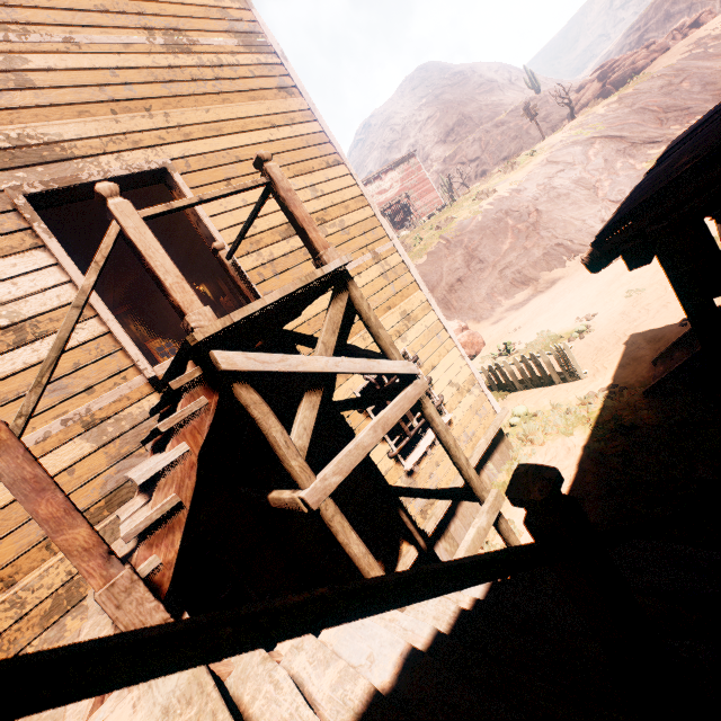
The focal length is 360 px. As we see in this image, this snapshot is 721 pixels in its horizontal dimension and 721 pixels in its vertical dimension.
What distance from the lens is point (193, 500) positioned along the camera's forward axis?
395 centimetres

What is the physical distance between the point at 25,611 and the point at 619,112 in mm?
33523

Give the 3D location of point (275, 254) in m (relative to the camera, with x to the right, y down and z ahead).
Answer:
(-1.25, -1.57, 5.30)

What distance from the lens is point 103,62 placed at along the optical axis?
4566 mm

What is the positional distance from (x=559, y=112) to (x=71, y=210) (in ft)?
182

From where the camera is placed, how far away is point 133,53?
4.84 meters

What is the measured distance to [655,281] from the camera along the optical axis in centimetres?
1103

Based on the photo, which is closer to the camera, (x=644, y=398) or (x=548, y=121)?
(x=644, y=398)

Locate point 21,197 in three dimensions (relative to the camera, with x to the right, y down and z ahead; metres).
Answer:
(-3.43, -1.65, 3.66)

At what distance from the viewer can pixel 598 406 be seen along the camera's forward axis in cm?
741

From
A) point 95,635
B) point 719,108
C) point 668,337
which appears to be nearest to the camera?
point 95,635

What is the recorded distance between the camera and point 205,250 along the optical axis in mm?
11617

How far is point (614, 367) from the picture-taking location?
8.28 meters

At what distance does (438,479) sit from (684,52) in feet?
143

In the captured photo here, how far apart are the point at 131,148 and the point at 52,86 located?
3.07ft

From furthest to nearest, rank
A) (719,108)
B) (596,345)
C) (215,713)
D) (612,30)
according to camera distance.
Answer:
(612,30), (596,345), (719,108), (215,713)

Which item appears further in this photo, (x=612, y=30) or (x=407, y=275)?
(x=612, y=30)

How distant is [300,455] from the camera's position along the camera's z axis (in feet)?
8.87

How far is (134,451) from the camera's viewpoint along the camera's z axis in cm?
377

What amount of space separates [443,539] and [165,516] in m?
4.88

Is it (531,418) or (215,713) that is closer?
(215,713)

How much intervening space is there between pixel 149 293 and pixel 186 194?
10.2 m

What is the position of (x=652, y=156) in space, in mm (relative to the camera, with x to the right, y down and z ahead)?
(16130, -11282, 19891)
